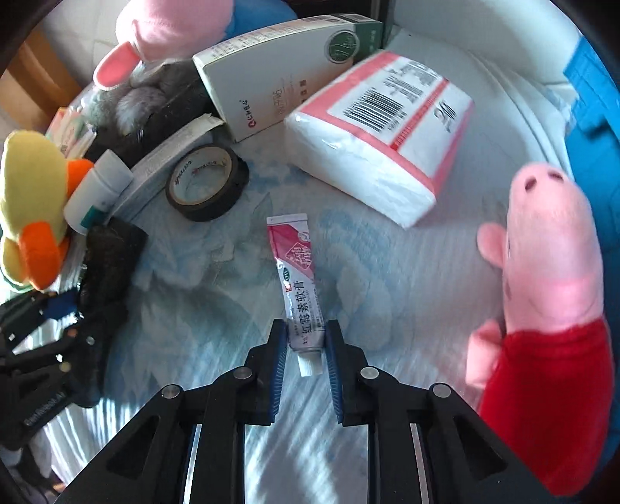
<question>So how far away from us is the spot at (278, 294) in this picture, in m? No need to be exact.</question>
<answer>0.16 metres.</answer>
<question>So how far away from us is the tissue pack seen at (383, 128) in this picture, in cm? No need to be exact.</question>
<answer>The depth is 11 centimetres.</answer>
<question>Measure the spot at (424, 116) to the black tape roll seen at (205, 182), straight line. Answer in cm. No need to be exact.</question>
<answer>It's about 17 centimetres.</answer>
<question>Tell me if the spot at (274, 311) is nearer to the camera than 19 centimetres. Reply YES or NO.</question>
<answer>YES</answer>
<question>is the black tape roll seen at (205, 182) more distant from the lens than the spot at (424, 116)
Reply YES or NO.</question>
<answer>YES</answer>
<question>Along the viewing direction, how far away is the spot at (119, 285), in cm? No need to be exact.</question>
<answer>It's roughly 15 centimetres from the lens.</answer>
